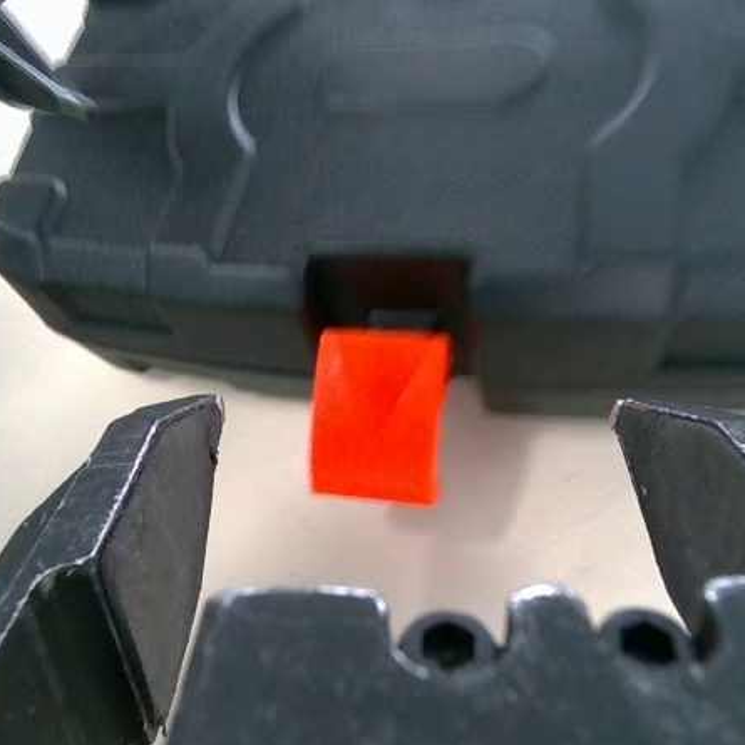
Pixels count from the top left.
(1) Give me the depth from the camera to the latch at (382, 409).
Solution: 13.9 centimeters
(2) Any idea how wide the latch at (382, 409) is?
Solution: 2.8 centimeters
